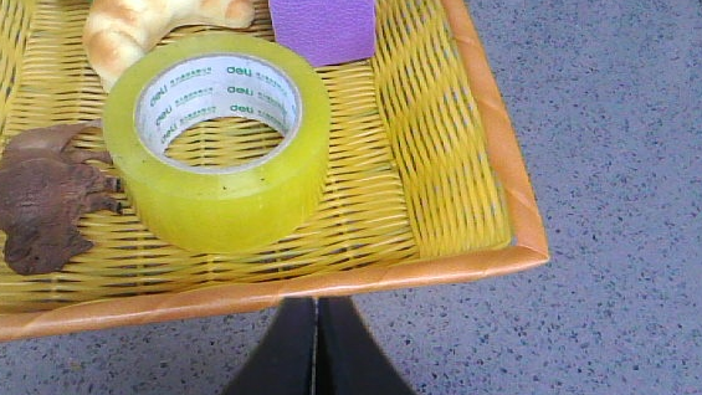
(1) Is more or less of the croissant found on the photo's right half than on its left half?
Solution: Less.
(2) To approach the croissant, should a gripper at the image's centre head left or right in the picture?
Solution: Left.
(3) Viewed in portrait after a clockwise quarter-turn, does the tape lie toward the bottom or top?
Solution: Top.
(4) If the centre marker had to be moved to sit on the tape, should the marker go right or left?
Solution: Left.
(5) If you read the image row by row starting at the bottom edge, which of the tape or the croissant comes up first?
Solution: The tape.
